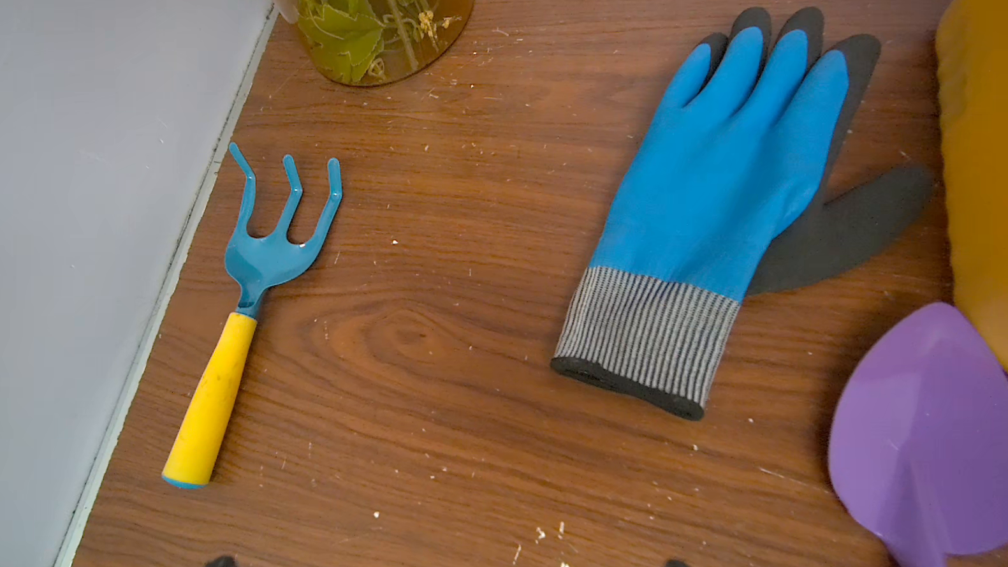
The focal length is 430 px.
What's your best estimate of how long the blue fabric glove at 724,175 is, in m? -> Roughly 0.221 m.
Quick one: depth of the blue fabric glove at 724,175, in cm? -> Roughly 23.9 cm.
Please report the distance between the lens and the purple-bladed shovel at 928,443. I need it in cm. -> Roughly 19.3 cm.
